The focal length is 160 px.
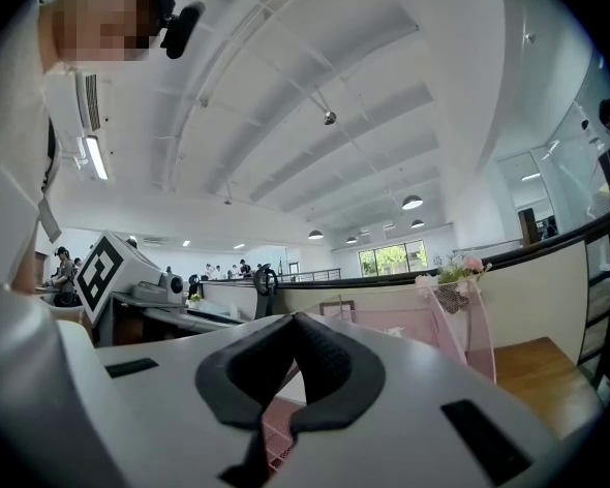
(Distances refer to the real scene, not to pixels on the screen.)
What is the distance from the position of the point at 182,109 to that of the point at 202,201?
3.027 metres

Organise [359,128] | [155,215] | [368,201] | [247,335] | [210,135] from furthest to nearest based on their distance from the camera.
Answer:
[368,201] > [155,215] > [359,128] > [210,135] > [247,335]

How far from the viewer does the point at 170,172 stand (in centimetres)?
258.0

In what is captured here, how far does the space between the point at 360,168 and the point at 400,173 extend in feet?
4.046

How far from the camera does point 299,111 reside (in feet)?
7.042

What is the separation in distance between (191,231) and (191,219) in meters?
0.340

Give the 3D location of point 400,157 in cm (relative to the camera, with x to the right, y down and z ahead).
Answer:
(245.8, -215.8, 332.0)

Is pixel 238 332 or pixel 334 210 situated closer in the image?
pixel 238 332

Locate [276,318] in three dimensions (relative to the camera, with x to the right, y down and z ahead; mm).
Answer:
(-19, 50, 99)

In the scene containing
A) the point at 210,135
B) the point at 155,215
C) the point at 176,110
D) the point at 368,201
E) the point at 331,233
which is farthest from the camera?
the point at 331,233

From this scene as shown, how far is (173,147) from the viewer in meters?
2.035

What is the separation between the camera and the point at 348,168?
380.5 centimetres

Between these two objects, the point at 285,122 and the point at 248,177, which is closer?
the point at 285,122

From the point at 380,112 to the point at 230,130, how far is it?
2.860 m

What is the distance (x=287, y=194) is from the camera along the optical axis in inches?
187.65

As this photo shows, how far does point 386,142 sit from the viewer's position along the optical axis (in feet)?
9.611

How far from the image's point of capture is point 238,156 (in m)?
2.971

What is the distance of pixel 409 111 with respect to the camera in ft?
6.798

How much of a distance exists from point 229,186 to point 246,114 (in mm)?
2267

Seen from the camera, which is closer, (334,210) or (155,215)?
(155,215)

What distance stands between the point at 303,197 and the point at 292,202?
440 mm

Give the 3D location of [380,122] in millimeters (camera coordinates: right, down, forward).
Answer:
(1508, -2330, 2391)

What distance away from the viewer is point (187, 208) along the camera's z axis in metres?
3.810
